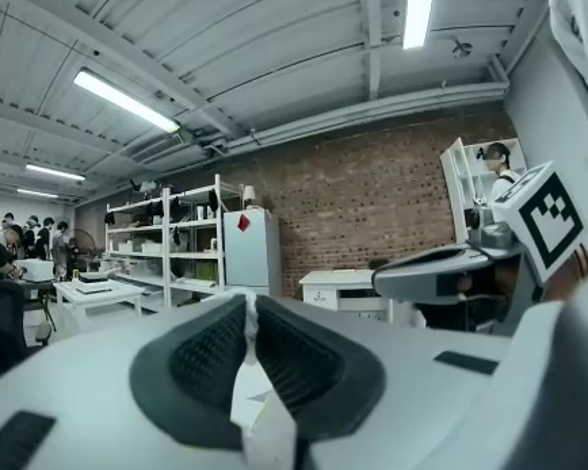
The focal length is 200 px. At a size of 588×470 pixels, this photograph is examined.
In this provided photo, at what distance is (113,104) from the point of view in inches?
59.44

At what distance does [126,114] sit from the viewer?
176.7 cm

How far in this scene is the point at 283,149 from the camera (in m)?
2.709

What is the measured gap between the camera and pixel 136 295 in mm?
1393

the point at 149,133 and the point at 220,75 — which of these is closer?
the point at 220,75

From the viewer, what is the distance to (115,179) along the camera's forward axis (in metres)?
3.728

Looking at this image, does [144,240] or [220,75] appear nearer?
[220,75]

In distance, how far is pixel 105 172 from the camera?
10.943 feet

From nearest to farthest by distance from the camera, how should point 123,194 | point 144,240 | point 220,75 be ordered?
point 220,75
point 144,240
point 123,194

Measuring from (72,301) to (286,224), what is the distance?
94.27 inches

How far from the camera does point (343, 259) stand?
255.3cm

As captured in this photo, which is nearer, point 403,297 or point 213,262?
point 403,297

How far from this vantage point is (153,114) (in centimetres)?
147.5

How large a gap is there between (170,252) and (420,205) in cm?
328.9

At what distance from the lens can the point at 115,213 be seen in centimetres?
345.9

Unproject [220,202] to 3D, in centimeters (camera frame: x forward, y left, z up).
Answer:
(228.0, 86.6, 37.2)

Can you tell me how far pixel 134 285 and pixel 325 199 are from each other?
129.83 inches

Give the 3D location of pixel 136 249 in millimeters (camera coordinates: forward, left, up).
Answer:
(2791, 2578, -355)

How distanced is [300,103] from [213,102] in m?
1.154

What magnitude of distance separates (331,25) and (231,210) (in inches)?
101.05

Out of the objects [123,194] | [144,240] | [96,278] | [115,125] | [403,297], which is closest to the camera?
[403,297]

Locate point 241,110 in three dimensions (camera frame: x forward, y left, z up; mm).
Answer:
(2307, 639, 1645)

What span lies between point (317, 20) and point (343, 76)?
84.5cm
